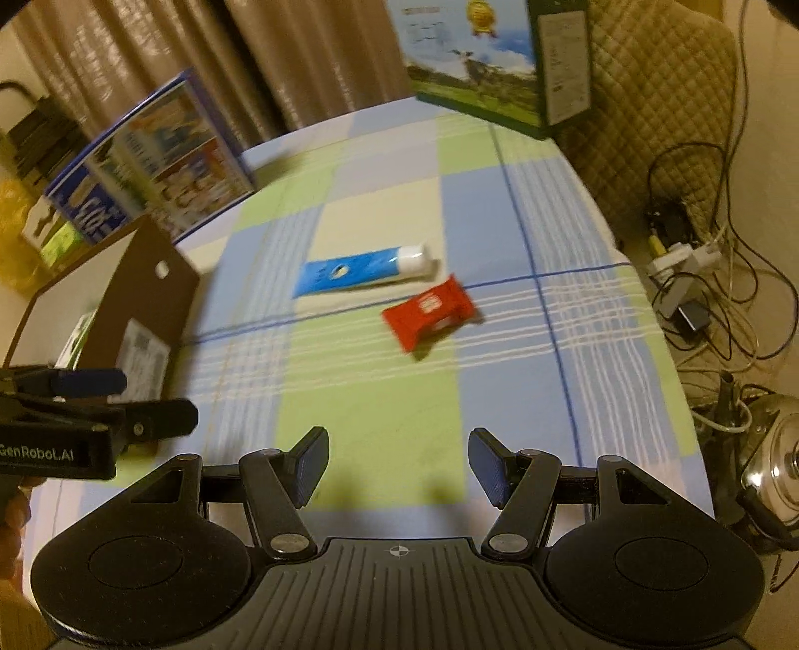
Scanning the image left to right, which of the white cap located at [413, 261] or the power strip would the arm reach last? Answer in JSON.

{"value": "the power strip"}

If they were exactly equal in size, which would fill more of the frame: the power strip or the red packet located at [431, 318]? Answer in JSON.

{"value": "the red packet"}

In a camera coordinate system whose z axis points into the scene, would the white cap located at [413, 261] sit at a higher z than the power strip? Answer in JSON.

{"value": "no"}

